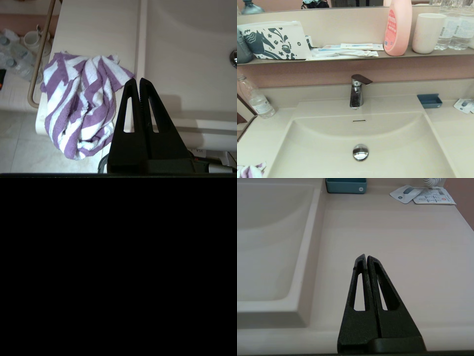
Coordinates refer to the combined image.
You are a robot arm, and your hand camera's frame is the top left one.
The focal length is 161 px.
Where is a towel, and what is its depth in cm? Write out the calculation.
Location: (81, 103)
Opposite edges: (82, 158), (88, 57)
Apparent size = √((88 − 82)² + (158 − 57)²) = 101 px
Physical size ≈ 21.4 cm
Depth = focal length × physical size ÷ apparent size = 161 × 21.4 ÷ 101 = 34.1 cm
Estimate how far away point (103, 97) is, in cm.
34.2
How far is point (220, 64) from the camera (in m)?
0.449
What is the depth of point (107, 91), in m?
0.344
